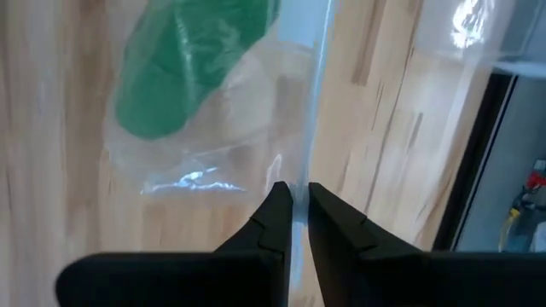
The distance between the lens and the small green cylinder @ x=183, y=60 is 179 mm.
In this image, the depth of pixel x=49, y=130 is roughly 159 mm.
The z-distance from the camera to pixel x=194, y=72 is 183 mm.
The distance between the lens and pixel x=319, y=39 is 211 mm.
The depth of pixel x=417, y=47 is 262 mm.
